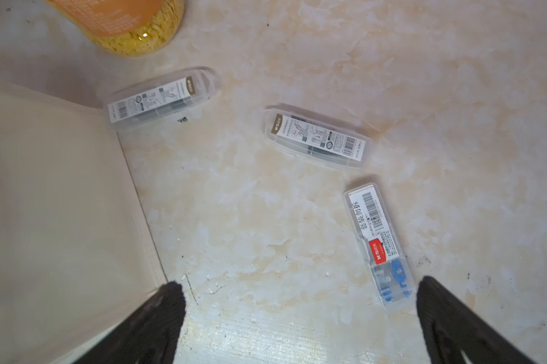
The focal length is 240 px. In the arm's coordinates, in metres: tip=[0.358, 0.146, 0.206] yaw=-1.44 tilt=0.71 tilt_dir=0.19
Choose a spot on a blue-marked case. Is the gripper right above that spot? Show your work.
Blue-marked case: at (378, 244)
Going straight down, the gripper lands at: (309, 247)
Error right in the image ≈ 0.077 m
Error up in the image ≈ 0.006 m
Image right, in the arm's axes = (cos(yaw), sin(yaw)) = (cos(-1.44), sin(-1.44)) = (0.130, -0.991)
Image up, in the arm's axes = (-sin(yaw), cos(yaw)) = (0.991, 0.130)
Move = error right × image right + error up × image up = 0.077 × (0.130, -0.991) + 0.006 × (0.991, 0.130) = (0.016, -0.076) m
Goal = tip + move = (0.358, 0.146) + (0.016, -0.076) = (0.374, 0.070) m
Distance to move = √(0.016² + (-0.076)²) = 0.078 m
Lined up (within 0.02 m)? 0.078 ≥ 0.02, so no
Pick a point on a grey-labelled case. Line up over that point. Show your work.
Grey-labelled case: at (159, 100)
Going straight down, the gripper lands at: (309, 247)
Error right in the image ≈ -0.194 m
Error up in the image ≈ 0.167 m
Image right, in the arm's axes = (cos(yaw), sin(yaw)) = (cos(-1.44), sin(-1.44)) = (0.130, -0.991)
Image up, in the arm's axes = (-sin(yaw), cos(yaw)) = (0.991, 0.130)
Move = error right × image right + error up × image up = -0.194 × (0.130, -0.991) + 0.167 × (0.991, 0.130) = (0.140, 0.214) m
Goal = tip + move = (0.358, 0.146) + (0.140, 0.214) = (0.498, 0.360) m
Distance to move = √(0.140² + 0.214²) = 0.256 m
Lined up before moving (within 0.02 m)? 0.256 ≥ 0.02, so no
